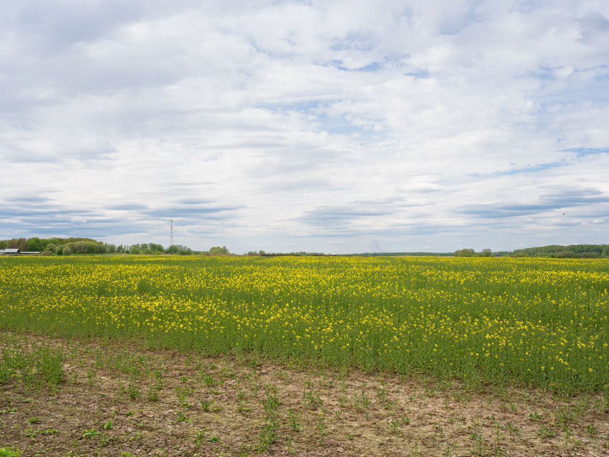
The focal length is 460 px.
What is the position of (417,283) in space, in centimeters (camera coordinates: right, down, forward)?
(562, 273, 2262)

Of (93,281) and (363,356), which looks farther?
(93,281)

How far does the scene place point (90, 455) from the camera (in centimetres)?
687

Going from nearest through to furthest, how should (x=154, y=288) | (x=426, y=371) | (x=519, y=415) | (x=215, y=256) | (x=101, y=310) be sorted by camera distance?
(x=519, y=415) < (x=426, y=371) < (x=101, y=310) < (x=154, y=288) < (x=215, y=256)

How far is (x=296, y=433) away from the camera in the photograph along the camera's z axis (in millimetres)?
7384

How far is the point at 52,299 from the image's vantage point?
66.9 feet

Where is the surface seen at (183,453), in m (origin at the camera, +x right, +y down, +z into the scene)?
(-1.75, 3.28, 6.83)

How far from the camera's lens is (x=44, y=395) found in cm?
953

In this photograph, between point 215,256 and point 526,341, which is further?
point 215,256

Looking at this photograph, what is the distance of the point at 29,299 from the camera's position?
823 inches

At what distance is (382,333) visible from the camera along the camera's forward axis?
1308 centimetres

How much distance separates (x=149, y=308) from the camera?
679 inches

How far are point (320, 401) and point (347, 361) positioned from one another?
261cm

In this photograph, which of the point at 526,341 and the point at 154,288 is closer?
the point at 526,341

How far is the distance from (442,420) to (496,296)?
12215mm

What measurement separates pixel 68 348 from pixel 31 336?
3.16m

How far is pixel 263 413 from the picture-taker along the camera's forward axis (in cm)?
827

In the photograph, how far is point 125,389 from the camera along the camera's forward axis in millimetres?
9801

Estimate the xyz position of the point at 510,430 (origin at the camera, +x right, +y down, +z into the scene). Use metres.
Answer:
(3.44, 3.37, 7.52)

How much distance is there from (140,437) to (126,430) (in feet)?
1.58

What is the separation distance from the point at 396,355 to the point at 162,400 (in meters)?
5.52

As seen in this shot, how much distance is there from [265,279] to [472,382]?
1582 cm

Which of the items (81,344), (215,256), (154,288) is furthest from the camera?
(215,256)
